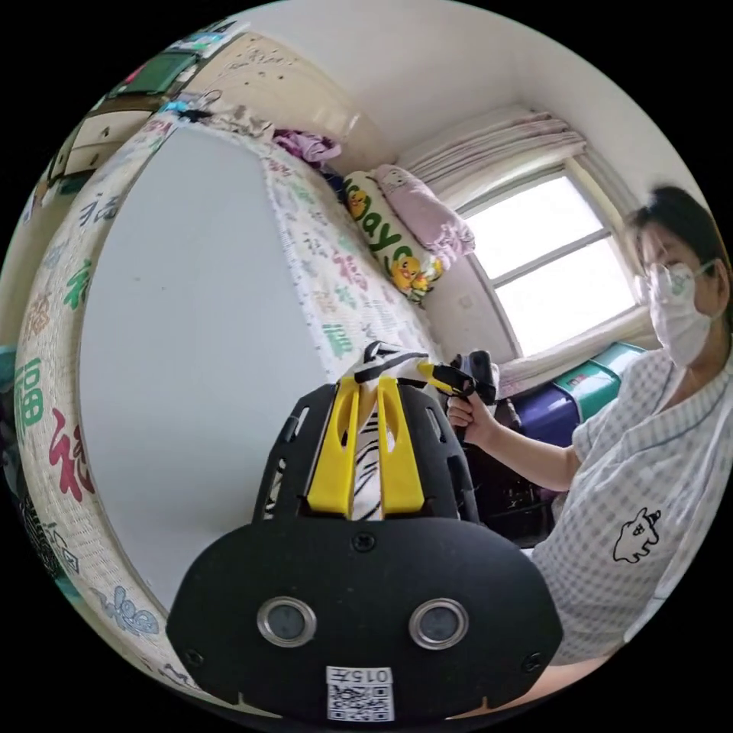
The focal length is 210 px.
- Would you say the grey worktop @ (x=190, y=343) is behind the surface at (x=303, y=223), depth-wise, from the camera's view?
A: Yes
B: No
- B
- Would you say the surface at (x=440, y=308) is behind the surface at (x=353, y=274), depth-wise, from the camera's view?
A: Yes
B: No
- A
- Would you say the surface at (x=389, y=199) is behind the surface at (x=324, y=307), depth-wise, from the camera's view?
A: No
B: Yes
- B
